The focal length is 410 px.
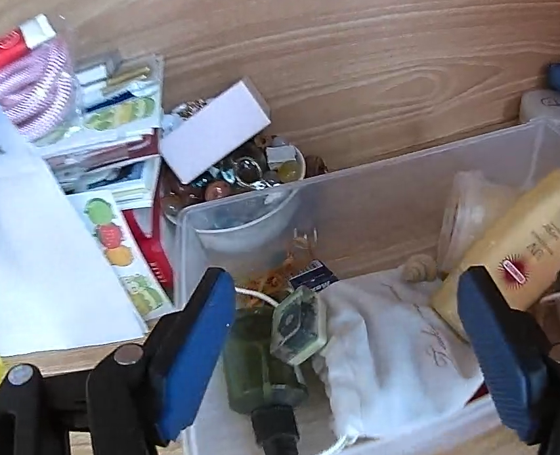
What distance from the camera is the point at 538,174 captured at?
0.253 meters

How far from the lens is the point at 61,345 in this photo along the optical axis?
0.860 ft

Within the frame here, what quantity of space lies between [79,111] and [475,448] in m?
0.283

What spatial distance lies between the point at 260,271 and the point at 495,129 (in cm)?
28.3

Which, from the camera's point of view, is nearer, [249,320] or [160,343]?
[160,343]

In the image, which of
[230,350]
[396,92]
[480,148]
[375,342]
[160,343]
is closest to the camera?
[160,343]

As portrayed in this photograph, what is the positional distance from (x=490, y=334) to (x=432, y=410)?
3.58 inches

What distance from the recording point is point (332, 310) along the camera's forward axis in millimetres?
195

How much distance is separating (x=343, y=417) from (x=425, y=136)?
0.939 feet

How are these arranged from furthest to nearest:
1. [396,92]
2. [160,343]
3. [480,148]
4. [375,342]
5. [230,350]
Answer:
1. [396,92]
2. [480,148]
3. [230,350]
4. [375,342]
5. [160,343]

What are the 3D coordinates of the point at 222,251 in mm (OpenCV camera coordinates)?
(-38, 16, 264)

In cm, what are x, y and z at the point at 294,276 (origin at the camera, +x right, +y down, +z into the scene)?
(0.9, 3.1, 25.5)

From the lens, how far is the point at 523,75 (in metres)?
0.335

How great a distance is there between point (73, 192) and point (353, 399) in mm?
180

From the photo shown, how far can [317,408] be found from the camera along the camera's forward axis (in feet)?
0.681

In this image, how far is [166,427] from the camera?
0.073 m

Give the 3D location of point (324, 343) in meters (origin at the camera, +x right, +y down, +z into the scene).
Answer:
(0.019, 0.054, 0.180)

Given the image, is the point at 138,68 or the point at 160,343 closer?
the point at 160,343

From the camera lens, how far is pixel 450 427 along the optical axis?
0.120 m

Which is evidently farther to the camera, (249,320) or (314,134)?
(314,134)

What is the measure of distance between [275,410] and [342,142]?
0.792ft

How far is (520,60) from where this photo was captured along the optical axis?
1.060ft

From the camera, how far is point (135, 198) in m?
0.225
